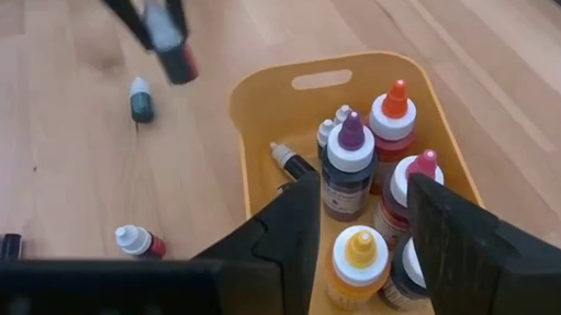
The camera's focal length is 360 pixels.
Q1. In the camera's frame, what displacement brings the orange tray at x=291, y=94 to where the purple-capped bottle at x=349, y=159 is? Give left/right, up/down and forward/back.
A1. right: 1.6 inches; down: 1.8 inches; back: 3.1 inches

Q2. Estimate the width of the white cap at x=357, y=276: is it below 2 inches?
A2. yes

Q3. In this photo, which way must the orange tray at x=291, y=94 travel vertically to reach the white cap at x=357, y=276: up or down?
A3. down

